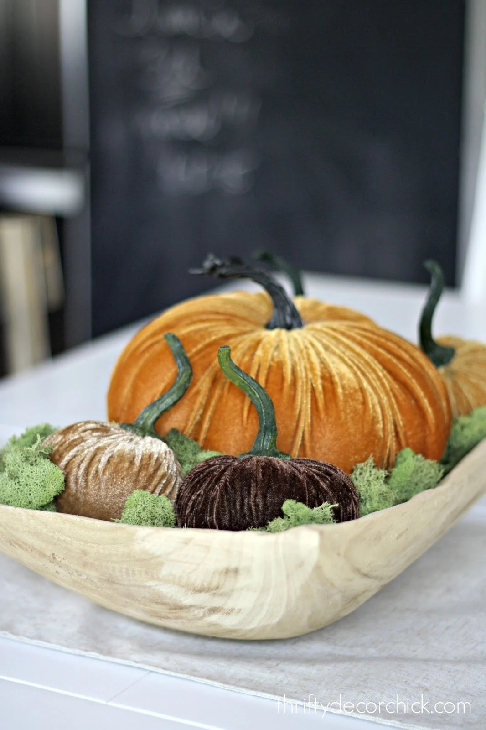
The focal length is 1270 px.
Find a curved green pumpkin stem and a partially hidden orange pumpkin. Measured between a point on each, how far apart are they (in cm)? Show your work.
Curved green pumpkin stem: pixel (258, 403), depth ≈ 63.6 cm
Partially hidden orange pumpkin: pixel (297, 371), depth ≈ 68.5 cm
Difference across the image ≈ 2.7 cm
Depth difference = 68.5 - 63.6 = 4.9 cm
Distance = √(difference across the image² + depth difference²) = √(2.7² + 4.9²) = 5.6 cm
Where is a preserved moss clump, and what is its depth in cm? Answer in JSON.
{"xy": [394, 481], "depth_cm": 67.4}
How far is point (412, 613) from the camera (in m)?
0.684
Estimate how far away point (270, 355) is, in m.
0.692
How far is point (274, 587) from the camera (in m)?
0.585
